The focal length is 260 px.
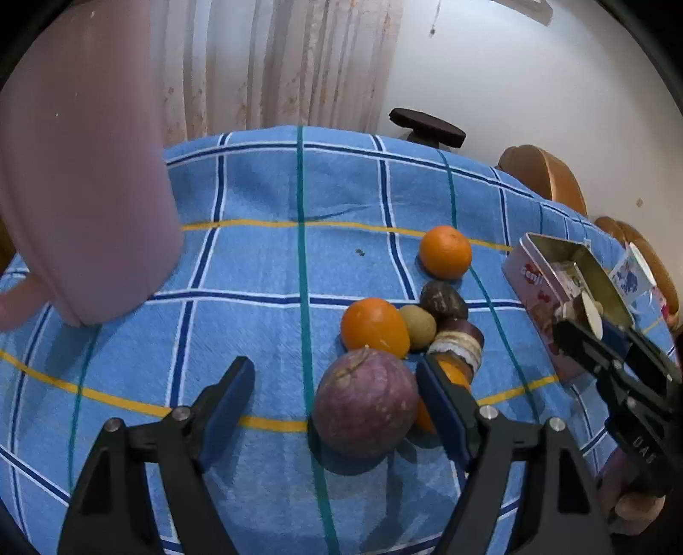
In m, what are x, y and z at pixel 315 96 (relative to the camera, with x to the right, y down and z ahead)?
(-0.099, -1.065, 1.131)

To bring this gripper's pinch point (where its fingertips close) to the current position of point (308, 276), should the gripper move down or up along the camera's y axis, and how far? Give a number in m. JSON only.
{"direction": "up", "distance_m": 0.046}

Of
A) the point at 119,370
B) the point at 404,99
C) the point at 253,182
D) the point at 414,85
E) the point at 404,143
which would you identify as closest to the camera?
the point at 119,370

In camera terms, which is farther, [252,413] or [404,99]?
[404,99]

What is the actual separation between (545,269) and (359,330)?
7.52 inches

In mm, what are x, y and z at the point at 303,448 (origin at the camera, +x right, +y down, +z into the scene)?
(-15, 78, 114)

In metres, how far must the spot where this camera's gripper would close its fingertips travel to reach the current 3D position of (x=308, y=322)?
0.037

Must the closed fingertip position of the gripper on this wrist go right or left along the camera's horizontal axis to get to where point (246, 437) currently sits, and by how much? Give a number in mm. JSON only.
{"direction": "left", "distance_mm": 43}

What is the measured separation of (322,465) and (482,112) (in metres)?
2.620

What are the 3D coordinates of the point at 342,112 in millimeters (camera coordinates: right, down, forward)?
(63, -1284, 1542)

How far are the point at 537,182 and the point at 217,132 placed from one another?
1.576 metres

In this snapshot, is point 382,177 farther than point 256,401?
Yes

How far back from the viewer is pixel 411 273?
0.207 meters

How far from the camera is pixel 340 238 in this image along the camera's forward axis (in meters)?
0.214

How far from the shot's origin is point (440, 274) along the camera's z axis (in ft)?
0.651

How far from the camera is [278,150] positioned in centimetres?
21.2

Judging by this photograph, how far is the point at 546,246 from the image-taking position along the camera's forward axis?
9.20 inches

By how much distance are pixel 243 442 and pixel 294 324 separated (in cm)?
7.6

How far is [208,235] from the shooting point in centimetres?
19.9

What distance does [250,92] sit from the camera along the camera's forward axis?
2.626ft

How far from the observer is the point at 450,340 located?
13.7cm

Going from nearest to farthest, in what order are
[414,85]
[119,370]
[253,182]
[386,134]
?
[119,370]
[253,182]
[414,85]
[386,134]

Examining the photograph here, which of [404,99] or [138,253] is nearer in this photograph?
[138,253]

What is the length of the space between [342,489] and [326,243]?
17.4cm

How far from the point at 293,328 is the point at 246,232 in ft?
0.323

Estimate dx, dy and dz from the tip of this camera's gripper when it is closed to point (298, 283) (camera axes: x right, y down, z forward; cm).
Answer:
(-2.4, -4.1, 4.8)

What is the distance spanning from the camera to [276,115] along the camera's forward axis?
98.1cm
